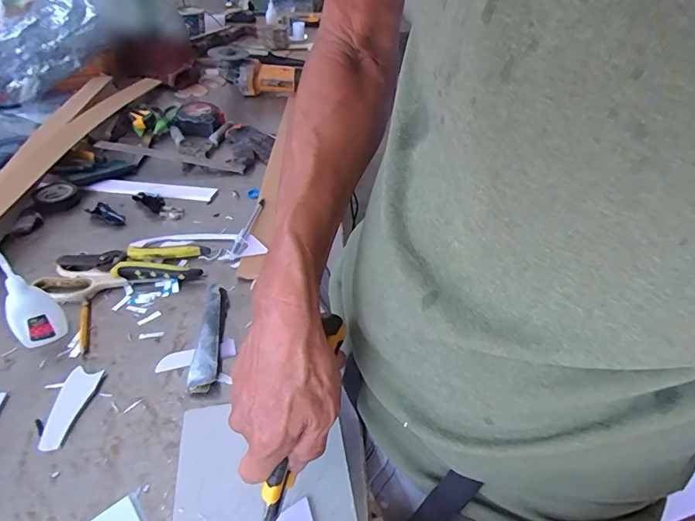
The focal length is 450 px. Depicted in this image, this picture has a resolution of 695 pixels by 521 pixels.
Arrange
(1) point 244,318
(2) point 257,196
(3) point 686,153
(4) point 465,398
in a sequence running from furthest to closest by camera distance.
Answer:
(2) point 257,196
(1) point 244,318
(4) point 465,398
(3) point 686,153

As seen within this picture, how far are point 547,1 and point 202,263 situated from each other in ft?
1.702

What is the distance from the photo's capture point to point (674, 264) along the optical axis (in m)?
0.157

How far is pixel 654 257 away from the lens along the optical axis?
0.527ft

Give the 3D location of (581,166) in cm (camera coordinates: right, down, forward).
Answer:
(8.5, -3.4, 16.0)

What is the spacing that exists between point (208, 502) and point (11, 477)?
167mm

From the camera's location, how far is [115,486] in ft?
1.217

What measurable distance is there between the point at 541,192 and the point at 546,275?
3.8cm

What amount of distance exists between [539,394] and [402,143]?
0.544ft

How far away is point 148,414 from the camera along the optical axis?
0.421 m

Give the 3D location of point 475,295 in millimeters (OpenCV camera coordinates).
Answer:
(67, 18, 233)

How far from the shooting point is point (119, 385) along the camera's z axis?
444 mm

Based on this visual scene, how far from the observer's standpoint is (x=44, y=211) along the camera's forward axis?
0.662 metres

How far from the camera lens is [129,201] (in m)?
0.700

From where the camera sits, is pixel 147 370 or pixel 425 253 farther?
pixel 147 370

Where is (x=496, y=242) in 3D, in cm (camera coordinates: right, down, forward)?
(6.8, -0.8, 20.5)

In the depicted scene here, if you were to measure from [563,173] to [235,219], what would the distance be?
557 millimetres

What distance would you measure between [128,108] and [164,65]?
1.444 ft

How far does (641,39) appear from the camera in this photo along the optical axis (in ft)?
0.427

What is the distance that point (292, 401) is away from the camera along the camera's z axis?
290 mm

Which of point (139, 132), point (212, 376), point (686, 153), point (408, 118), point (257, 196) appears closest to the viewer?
point (686, 153)

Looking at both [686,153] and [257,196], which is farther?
[257,196]

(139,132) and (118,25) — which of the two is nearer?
(139,132)
